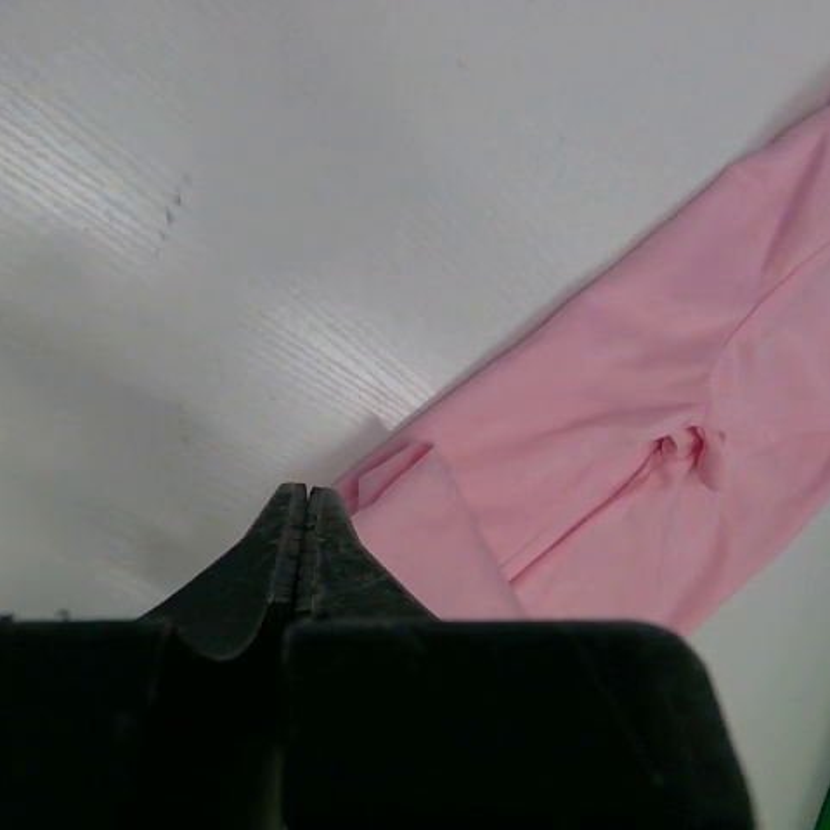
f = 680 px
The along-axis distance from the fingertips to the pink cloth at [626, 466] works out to 127 millimetres.
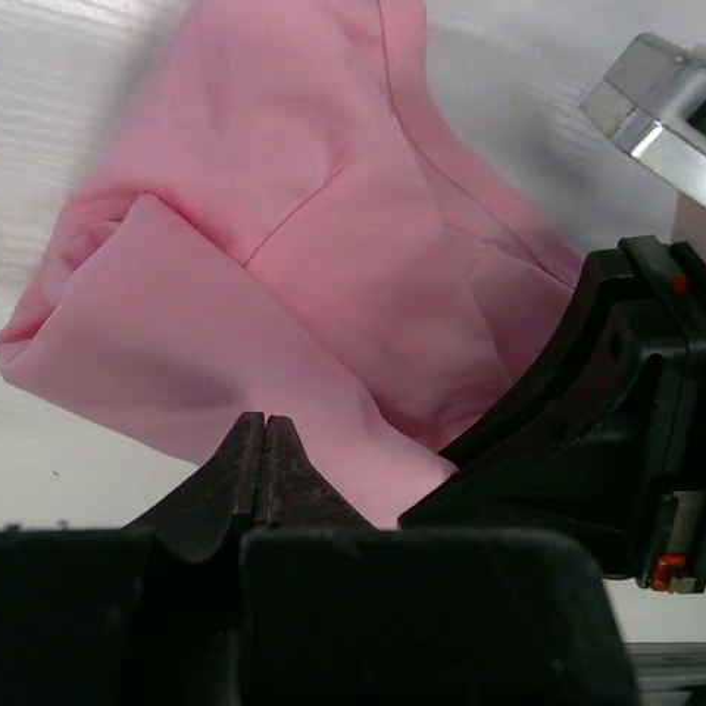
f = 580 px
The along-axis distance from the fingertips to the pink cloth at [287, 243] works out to 83 millimetres.
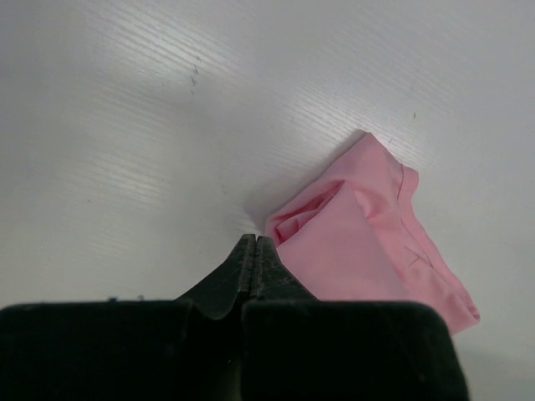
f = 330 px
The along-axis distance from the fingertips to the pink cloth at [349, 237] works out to 70 millimetres.
